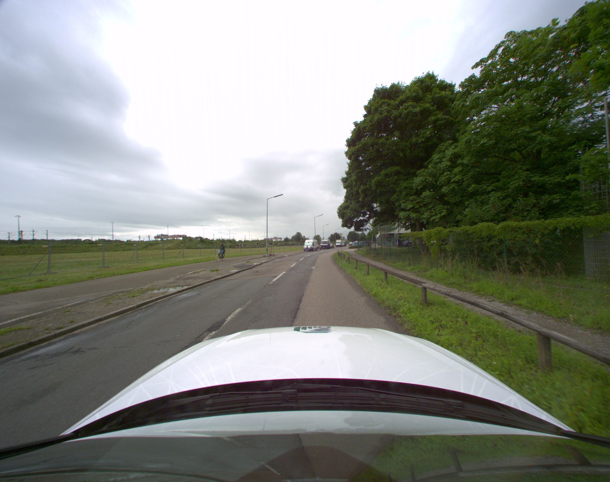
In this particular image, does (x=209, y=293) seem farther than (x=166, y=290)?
No

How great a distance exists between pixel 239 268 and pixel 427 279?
41.5 feet

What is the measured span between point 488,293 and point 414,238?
5.78m

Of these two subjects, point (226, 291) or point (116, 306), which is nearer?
point (116, 306)

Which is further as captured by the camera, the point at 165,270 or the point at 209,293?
the point at 165,270

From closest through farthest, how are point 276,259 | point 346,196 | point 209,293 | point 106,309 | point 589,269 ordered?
point 106,309 < point 209,293 < point 589,269 < point 346,196 < point 276,259

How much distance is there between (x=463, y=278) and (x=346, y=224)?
18.4m

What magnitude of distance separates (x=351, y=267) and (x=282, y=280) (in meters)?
4.63

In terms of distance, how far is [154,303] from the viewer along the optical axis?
6774mm

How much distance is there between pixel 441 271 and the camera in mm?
8311

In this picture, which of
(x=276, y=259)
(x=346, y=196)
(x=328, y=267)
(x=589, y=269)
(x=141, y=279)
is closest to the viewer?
(x=589, y=269)

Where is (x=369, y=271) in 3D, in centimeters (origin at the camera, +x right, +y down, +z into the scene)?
(281, 149, 1063)

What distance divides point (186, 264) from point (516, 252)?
819 inches

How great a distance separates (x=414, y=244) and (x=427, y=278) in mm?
3151

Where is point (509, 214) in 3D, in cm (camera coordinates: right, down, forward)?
(797, -99, 909)

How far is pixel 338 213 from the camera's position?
25.4 metres

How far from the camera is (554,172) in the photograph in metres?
8.82

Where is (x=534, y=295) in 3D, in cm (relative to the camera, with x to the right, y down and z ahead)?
(479, 117, 485)

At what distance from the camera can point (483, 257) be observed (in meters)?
10.2

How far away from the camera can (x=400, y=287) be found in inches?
262

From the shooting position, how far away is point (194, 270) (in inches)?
596

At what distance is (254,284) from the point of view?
8863 millimetres

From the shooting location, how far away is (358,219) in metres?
25.8
